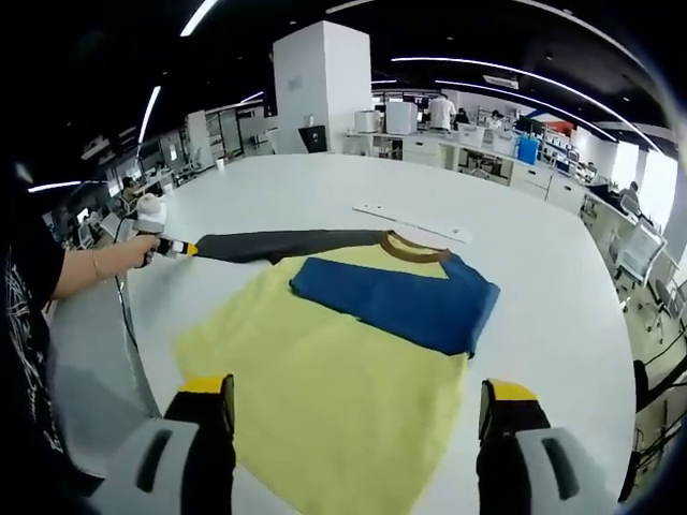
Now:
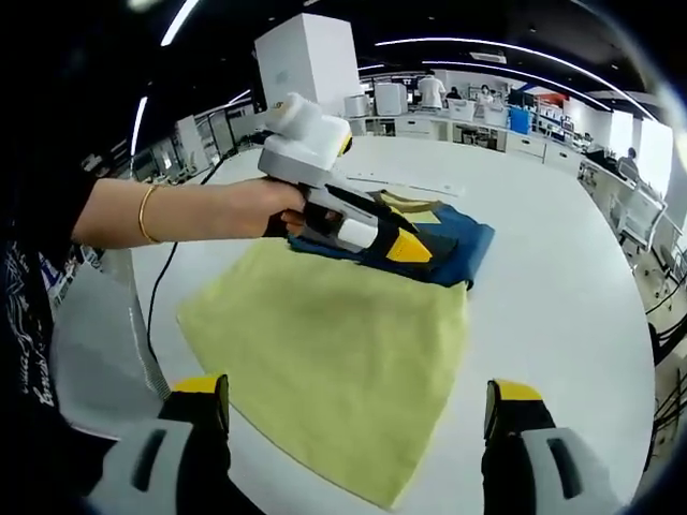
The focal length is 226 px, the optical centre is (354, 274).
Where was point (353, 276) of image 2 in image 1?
[354, 333]
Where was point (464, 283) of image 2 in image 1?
[465, 354]
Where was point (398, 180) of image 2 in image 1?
[406, 218]
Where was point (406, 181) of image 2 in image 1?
[414, 220]
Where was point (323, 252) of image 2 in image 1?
[325, 302]
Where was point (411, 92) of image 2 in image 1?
[421, 111]
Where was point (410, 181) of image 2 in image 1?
[418, 220]
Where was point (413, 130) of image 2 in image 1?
[420, 151]
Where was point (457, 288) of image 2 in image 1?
[459, 358]
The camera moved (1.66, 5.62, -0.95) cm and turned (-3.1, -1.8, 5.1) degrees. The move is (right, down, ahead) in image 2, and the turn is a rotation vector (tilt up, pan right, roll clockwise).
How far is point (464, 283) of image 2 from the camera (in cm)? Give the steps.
In image 1: (465, 354)
Lens distortion: too large to triangulate
Estimated depth ≈ 23.2 cm
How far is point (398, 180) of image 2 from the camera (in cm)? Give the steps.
In image 1: (406, 218)
Lens distortion: too large to triangulate
Estimated depth ≈ 50.0 cm
